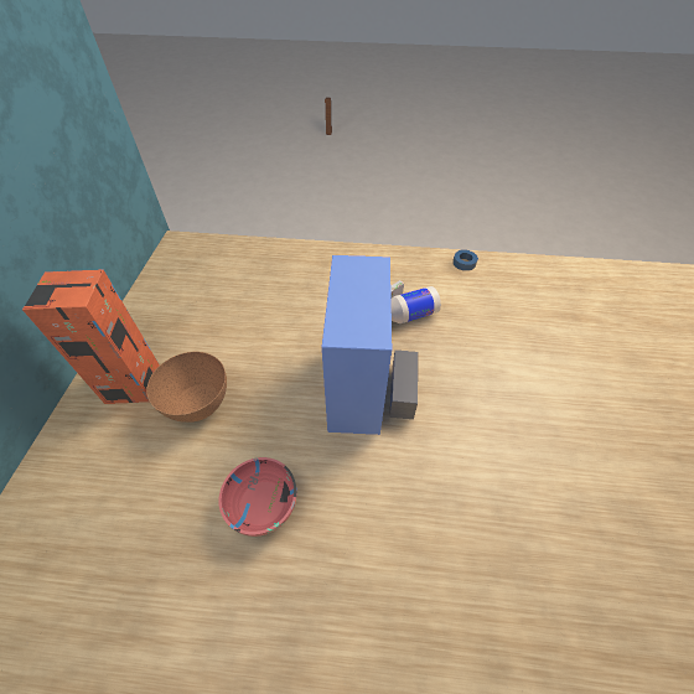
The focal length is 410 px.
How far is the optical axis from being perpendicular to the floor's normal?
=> 51°.
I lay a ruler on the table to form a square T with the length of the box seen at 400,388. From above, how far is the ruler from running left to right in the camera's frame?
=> 6°.
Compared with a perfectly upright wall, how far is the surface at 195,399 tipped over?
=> 90°.
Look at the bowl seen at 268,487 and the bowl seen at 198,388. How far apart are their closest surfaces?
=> 11.0 centimeters.
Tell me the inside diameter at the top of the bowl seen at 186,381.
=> 12.7 centimeters.
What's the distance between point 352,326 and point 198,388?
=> 36.7 centimeters.
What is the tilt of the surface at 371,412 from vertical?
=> 0°.
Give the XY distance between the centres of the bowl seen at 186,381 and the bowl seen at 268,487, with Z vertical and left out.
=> 22.9 centimeters.
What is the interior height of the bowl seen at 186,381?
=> 6.5 centimeters.
